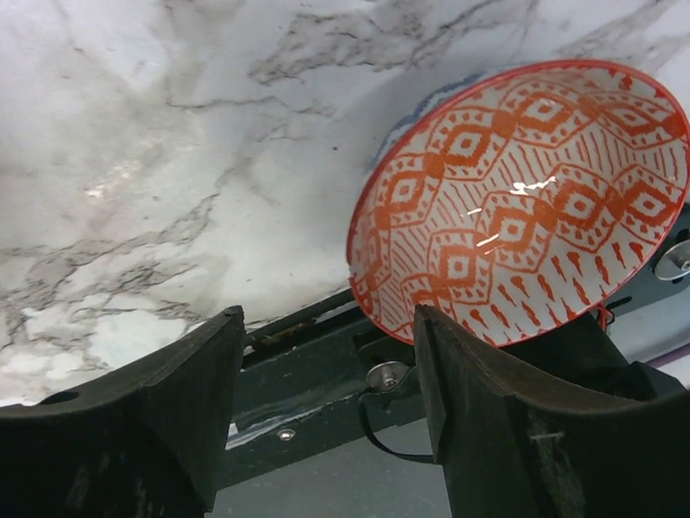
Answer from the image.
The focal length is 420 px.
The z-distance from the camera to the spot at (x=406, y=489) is 41.0 centimetres.
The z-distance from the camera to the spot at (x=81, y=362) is 23.4 centimetres.
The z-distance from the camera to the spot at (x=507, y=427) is 6.9 centimetres.
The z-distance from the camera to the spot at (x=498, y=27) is 15.3 centimetres.
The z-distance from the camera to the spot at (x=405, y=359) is 26.5 centimetres.
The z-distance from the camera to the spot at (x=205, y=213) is 18.5 centimetres.
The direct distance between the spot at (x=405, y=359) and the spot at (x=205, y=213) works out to 15.2 centimetres.
